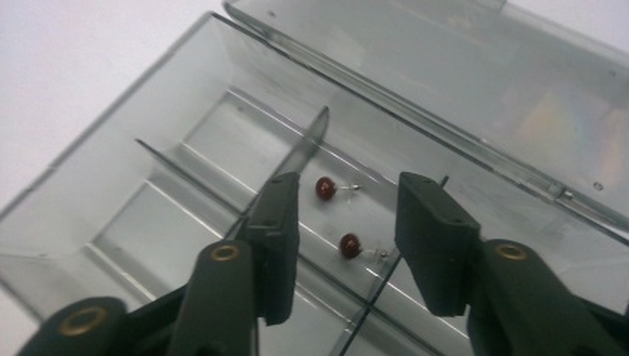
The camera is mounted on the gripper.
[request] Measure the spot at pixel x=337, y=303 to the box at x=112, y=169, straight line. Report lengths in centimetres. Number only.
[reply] 11.2
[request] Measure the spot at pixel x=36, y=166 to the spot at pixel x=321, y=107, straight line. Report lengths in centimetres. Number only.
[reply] 14.9
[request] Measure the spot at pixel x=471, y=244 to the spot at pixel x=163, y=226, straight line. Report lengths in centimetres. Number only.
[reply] 13.1
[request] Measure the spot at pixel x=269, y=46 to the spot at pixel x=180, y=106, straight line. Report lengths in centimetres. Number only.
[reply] 5.4
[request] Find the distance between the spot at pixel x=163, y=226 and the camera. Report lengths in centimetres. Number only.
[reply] 14.9
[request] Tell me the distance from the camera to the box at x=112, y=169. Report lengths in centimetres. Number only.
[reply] 13.8
